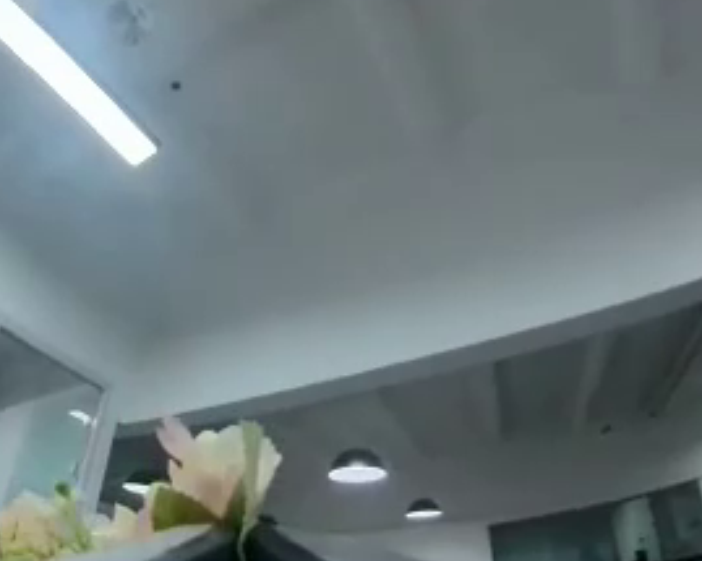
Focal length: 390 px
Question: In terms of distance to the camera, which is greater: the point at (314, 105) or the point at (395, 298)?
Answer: The point at (314, 105)

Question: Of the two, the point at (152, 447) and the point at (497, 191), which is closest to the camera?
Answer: The point at (497, 191)

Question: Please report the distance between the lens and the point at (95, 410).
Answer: ~2.24 m

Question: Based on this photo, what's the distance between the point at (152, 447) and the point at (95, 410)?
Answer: ~2.99 m

